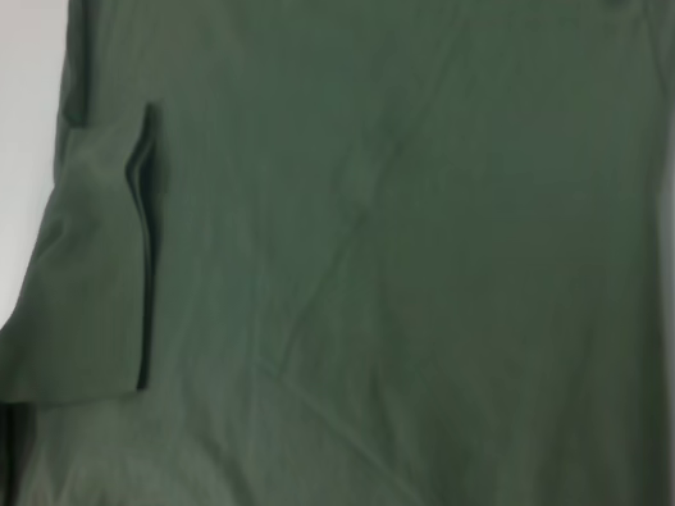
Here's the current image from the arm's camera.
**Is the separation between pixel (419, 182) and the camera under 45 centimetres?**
yes

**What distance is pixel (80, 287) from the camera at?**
48.5 centimetres

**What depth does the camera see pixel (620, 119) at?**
24.7 centimetres

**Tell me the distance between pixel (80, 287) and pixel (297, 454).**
23.1 centimetres

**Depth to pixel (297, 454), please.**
31.5 centimetres

